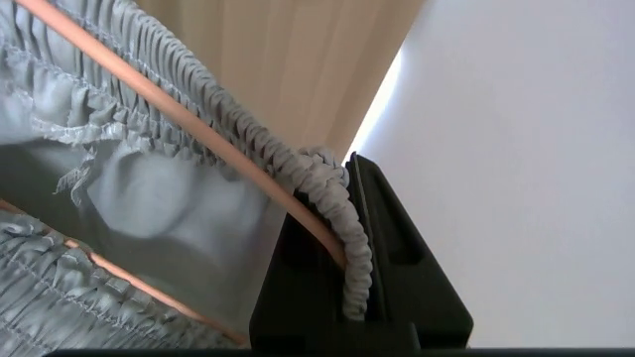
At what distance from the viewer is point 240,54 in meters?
0.839

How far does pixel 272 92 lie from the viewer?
39.04 inches

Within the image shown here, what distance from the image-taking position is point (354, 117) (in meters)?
1.210

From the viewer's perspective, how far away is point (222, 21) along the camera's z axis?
74.9 centimetres
